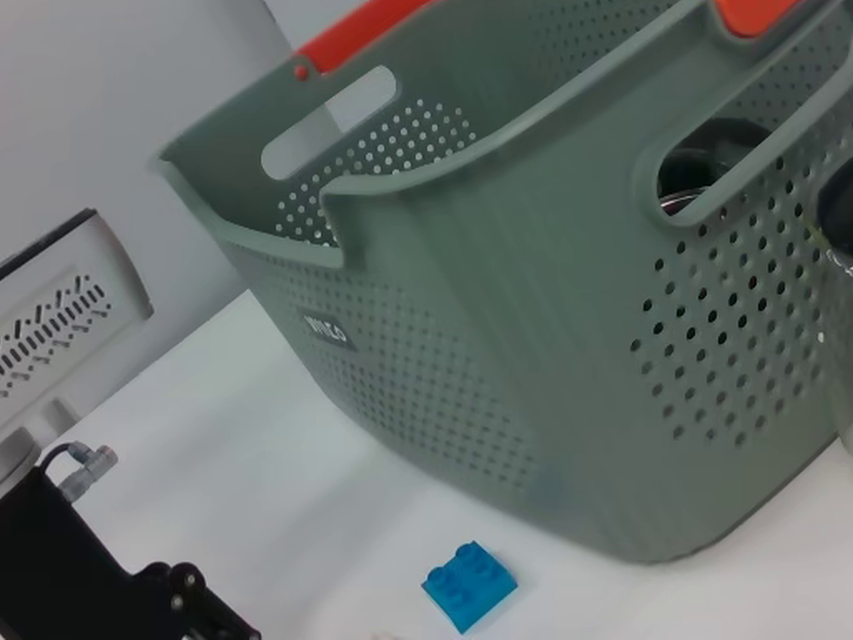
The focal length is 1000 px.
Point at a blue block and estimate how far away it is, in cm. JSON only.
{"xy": [468, 584], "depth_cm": 42.7}
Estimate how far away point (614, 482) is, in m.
0.376
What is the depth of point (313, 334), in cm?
51.6
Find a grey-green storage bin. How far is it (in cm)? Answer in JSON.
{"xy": [501, 326], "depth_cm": 34.8}
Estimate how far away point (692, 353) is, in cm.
36.5
